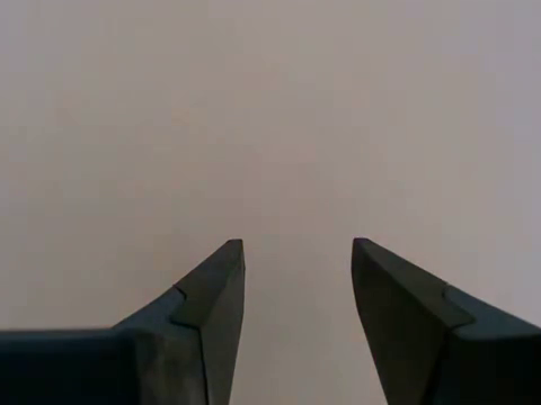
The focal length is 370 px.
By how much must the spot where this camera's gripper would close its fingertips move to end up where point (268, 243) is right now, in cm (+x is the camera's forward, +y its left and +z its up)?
(4.2, 0.9, 0.2)

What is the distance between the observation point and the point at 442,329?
0.206 feet

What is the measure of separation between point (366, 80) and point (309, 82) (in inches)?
1.16

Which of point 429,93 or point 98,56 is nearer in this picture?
point 98,56

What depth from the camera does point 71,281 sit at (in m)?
0.130

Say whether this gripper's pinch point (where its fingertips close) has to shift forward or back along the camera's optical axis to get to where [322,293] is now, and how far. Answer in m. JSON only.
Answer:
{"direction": "forward", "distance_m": 0.044}

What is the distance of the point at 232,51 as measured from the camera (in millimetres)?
161

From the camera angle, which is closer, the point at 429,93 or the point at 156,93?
the point at 156,93

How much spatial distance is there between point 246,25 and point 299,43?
25 mm

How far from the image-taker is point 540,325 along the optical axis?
7.01 inches

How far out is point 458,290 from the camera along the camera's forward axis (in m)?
0.075

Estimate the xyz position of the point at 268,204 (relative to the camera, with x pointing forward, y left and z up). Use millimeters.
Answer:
(154, 1, -1)

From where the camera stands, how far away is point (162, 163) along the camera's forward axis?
14.5cm

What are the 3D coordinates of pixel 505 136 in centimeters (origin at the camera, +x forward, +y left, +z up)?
(19.1, -12.1, 3.4)

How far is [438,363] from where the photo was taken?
0.064 m

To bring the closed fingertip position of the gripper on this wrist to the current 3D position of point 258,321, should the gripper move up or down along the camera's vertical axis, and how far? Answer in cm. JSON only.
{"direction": "down", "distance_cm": 2.8}

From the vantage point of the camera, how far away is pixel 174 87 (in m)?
0.151

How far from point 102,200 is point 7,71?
61 mm

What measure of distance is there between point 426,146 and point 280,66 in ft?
0.261

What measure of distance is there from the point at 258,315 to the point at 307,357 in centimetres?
2.6

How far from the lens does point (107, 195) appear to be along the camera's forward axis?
138 mm

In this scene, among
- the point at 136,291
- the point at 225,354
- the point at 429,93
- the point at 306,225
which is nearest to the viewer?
the point at 225,354

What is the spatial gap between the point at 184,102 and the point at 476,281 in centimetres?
15.5

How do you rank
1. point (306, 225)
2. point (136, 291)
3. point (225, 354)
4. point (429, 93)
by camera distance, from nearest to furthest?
point (225, 354) → point (136, 291) → point (306, 225) → point (429, 93)

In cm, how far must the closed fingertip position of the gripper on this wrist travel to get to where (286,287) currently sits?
4.4

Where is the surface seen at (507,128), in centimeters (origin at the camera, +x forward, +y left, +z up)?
(19.2, -12.3, 3.8)
